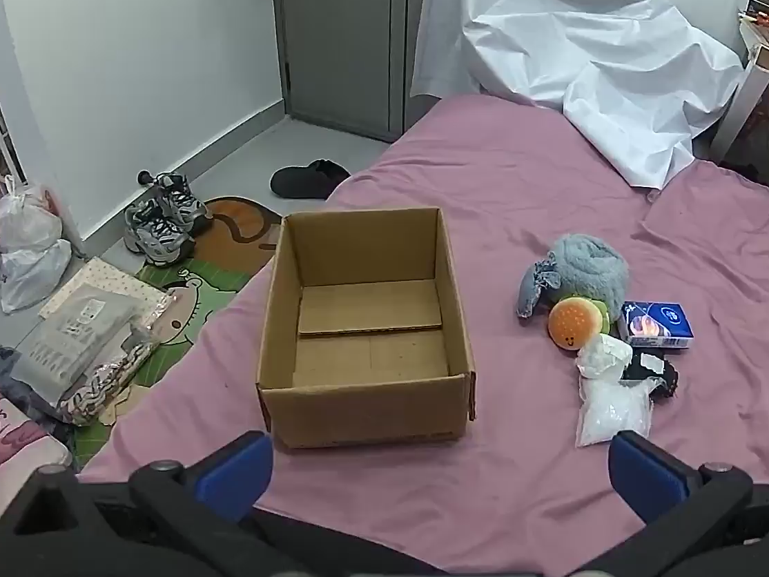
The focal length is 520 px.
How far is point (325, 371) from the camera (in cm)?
45.5
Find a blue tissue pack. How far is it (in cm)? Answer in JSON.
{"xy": [641, 323], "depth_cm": 46.9}
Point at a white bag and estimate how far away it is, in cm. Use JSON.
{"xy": [35, 255], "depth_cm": 101.2}
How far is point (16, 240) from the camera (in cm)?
96.5
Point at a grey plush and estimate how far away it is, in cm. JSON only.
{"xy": [580, 267], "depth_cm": 46.5}
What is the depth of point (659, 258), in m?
0.574
